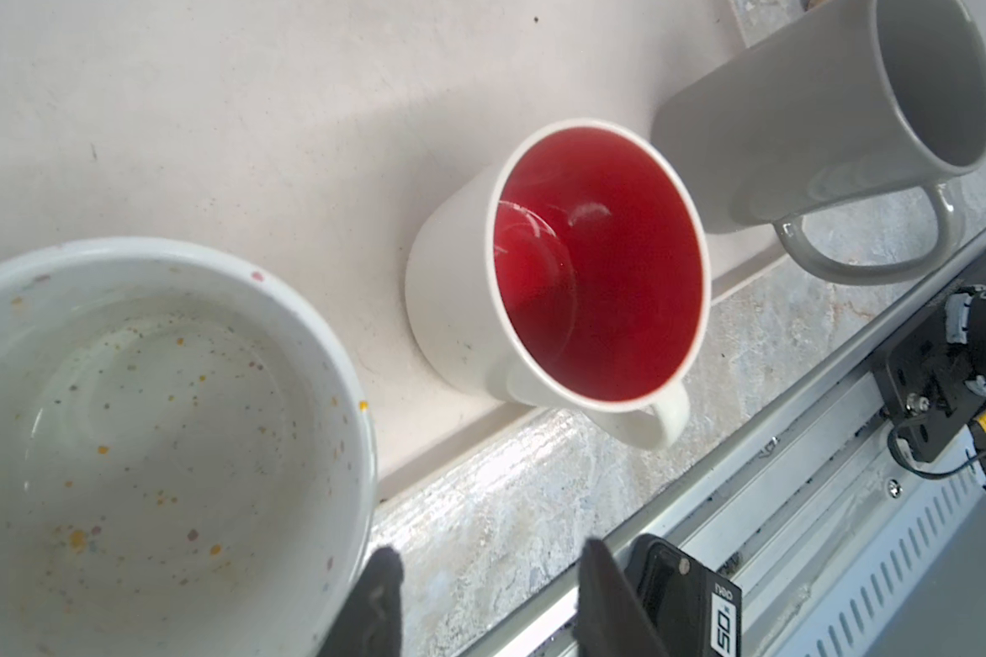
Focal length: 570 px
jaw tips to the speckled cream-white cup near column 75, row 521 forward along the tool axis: 5.9 centimeters
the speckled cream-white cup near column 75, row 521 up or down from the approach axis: down
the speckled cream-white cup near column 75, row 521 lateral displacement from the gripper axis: left 12.1 centimeters
